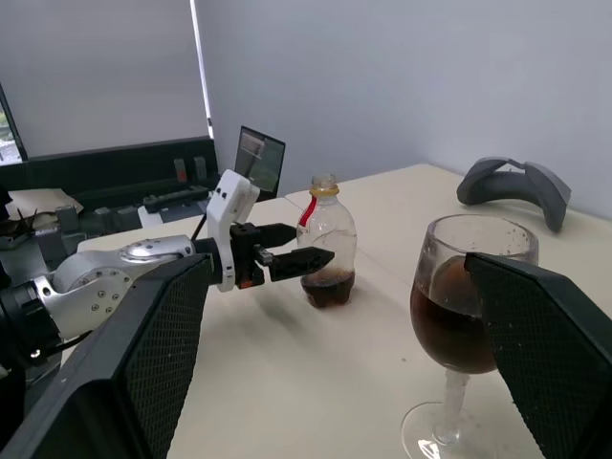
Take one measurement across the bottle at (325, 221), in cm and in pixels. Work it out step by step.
Physical size ≈ 14.6 cm
Edge pixels: (323, 175), (330, 305)
Apparent size = √((330 - 323)² + (305 - 175)²) = 130 px
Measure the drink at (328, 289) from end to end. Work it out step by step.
Physical size ≈ 5.3 cm
Edge pixels: (303, 289), (350, 289)
Apparent size = 350 - 303 = 47 px
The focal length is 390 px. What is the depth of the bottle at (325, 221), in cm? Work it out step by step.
Depth = focal length × physical size / apparent size = 390 × 14.6 / 130 = 43.8 cm
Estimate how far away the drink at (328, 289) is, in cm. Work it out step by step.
Depth = focal length × physical size / apparent size = 390 × 5.3 / 47 = 44.0 cm
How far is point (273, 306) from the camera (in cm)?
44.5
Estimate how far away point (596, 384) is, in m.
0.061
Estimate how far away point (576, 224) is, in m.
0.600
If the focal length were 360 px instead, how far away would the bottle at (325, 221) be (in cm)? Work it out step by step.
Depth = focal length × physical size / apparent size = 360 × 14.6 / 130 = 40.4 cm
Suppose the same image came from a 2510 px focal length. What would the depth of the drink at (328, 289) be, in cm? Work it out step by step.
Depth = focal length × physical size / apparent size = 2510 × 5.3 / 47 = 283.0 cm
